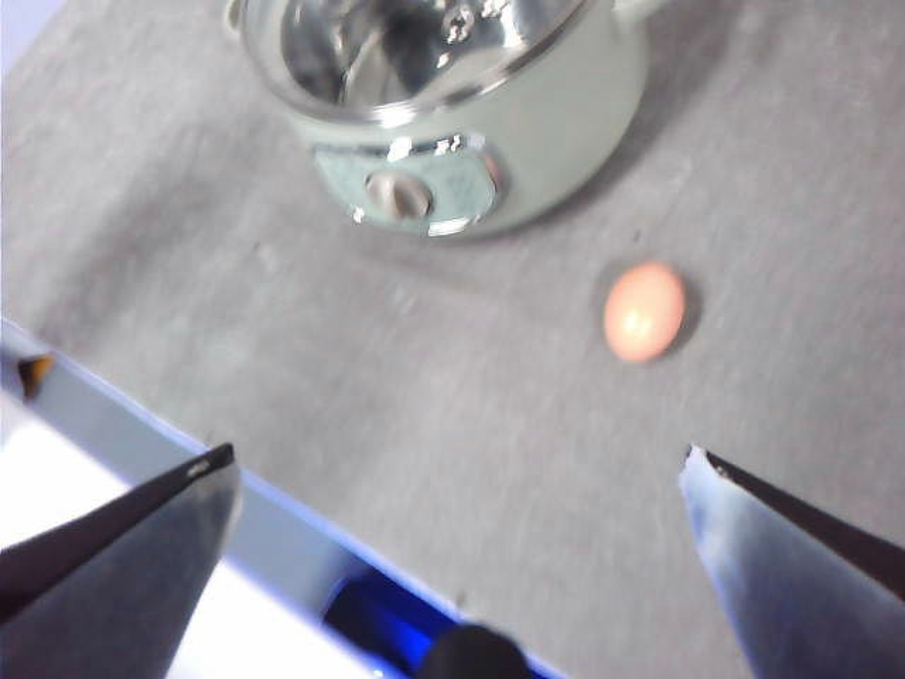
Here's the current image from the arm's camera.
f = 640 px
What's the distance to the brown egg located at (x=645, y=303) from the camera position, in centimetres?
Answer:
The brown egg located at (x=645, y=303) appears at a camera distance of 36.2 cm.
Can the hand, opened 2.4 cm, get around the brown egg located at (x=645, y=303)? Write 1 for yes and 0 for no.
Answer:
0
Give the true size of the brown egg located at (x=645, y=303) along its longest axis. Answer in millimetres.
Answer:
The length of the brown egg located at (x=645, y=303) is about 60 mm.
